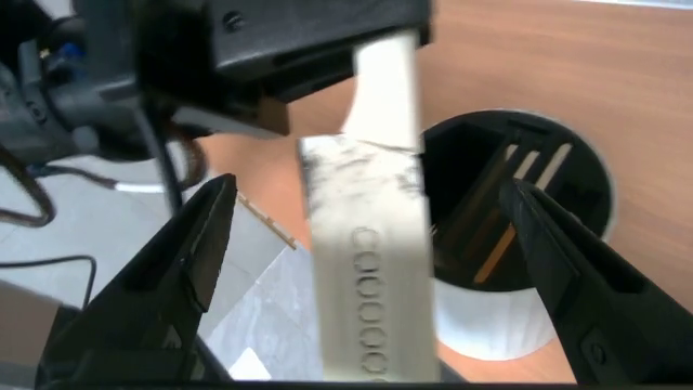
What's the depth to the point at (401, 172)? It's about 11.9 centimetres away.
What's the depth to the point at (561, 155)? It's about 24.5 centimetres away.
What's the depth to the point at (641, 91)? It's about 47.6 centimetres away.
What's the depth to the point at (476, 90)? It's about 58.6 centimetres away.
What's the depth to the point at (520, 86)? It's about 55.9 centimetres away.
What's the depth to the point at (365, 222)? It's about 12.1 centimetres away.
